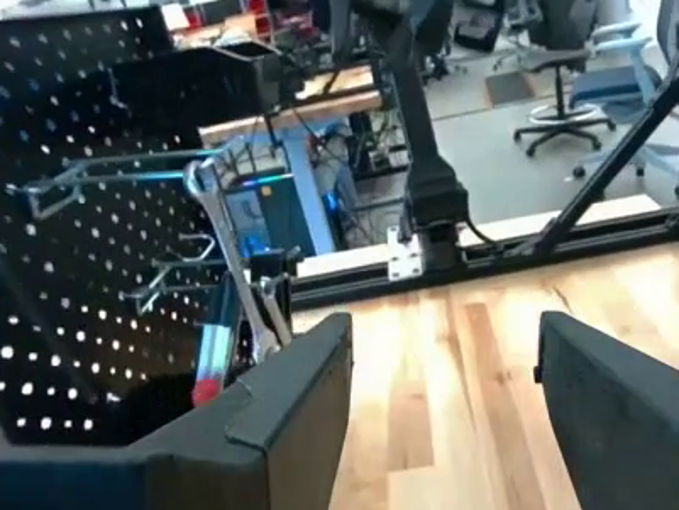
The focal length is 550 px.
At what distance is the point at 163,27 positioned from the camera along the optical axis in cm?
51.1

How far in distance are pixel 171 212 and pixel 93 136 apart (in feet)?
0.36

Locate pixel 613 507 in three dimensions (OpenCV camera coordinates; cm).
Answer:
(3.9, 3.6, 7.4)

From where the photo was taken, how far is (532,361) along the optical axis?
58.9 cm

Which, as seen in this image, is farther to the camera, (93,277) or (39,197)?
(93,277)

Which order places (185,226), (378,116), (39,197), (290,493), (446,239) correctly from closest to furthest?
1. (290,493)
2. (39,197)
3. (185,226)
4. (446,239)
5. (378,116)

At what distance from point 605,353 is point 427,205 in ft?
2.21

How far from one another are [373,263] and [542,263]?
259 millimetres

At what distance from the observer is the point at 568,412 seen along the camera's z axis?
8.8cm

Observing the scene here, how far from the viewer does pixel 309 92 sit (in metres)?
2.29

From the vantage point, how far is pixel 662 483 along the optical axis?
0.06 meters

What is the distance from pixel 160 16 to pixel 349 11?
21.9 cm

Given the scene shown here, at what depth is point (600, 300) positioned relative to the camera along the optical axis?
0.65 metres

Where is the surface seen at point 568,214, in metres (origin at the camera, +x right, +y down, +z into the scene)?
(0.317, -0.056, 0.727)

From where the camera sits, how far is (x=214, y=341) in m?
0.34

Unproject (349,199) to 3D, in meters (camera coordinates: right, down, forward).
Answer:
(0.062, -0.303, 2.979)

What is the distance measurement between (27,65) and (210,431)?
1.203ft

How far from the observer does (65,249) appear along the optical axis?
1.217 ft

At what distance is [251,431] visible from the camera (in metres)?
0.06

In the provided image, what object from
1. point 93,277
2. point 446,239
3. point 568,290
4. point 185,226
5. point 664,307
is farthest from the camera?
point 446,239

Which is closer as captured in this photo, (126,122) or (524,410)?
(126,122)

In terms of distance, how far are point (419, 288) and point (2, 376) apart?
57.1cm
